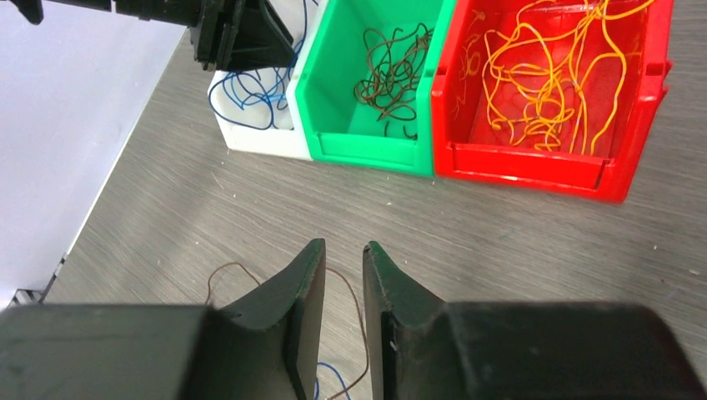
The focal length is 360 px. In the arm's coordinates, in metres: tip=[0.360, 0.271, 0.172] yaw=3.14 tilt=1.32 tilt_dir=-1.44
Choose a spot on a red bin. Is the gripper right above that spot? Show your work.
Red bin: at (585, 168)
Where the gripper would land: (439, 299)
Offset right in the picture ≈ 0.108 m
Offset up in the picture ≈ 0.062 m
Picture right, in the arm's axes = (cos(yaw), sin(yaw)) = (cos(3.14), sin(3.14)) = (-1.000, 0.002)
Picture up, in the arm's axes = (-sin(yaw), cos(yaw)) = (-0.002, -1.000)
Move = offset right · picture right + offset up · picture up = 0.108 · (-1.000, 0.002) + 0.062 · (-0.002, -1.000) = (-0.108, -0.062) m
New position = tip + move = (0.360, 0.271) + (-0.108, -0.062) = (0.252, 0.209) m
Length of the move = √((-0.108)² + (-0.062)²) = 0.125 m
Lined up (within 0.02 m)? 0.125 ≥ 0.02, so no
